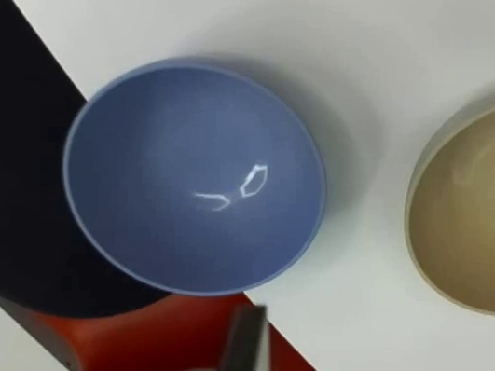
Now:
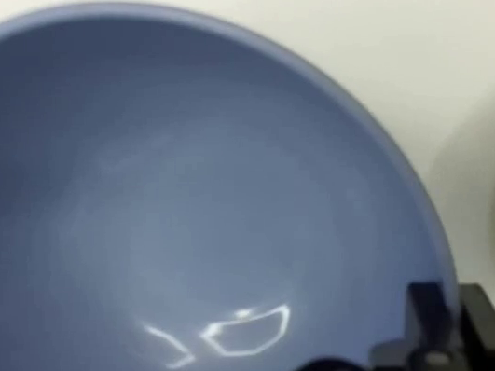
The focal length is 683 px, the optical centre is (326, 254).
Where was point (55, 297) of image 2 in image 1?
[180, 263]
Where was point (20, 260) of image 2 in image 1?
[162, 249]
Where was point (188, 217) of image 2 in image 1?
[241, 217]
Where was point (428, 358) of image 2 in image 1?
on the gripper
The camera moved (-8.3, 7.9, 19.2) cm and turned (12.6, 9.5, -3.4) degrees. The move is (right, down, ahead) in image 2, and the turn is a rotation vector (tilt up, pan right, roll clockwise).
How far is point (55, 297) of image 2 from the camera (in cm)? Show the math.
Same point in image 1: (180, 263)
Lens distortion: small
Without the rotation = (180, 263) rotated by (-12.6, -9.5, 3.4) degrees = (45, 408)
Disparity in y = 408 − 297 = 111 px
Pixels from centre = 408 − 254 = 154 px
Depth = (focal length × move down − pixels from centre × move ahead) / disparity = (683 × 7.9 − 154 × 19.2) / 111 = (5395.7 − 2956.8) / 111 = 2438.9 / 111 = 22.0 cm
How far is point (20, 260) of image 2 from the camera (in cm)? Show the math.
Same point in image 1: (162, 249)
Lens distortion: small
Without the rotation = (162, 249) rotated by (-12.6, -9.5, 3.4) degrees = (26, 392)
Disparity in y = 392 − 260 = 132 px
Pixels from centre = 392 − 254 = 138 px
Depth = (focal length × move down − pixels from centre × move ahead) / disparity = (683 × 7.9 − 138 × 19.2) / 132 = (5395.7 − 2649.6) / 132 = 2746.1 / 132 = 20.8 cm
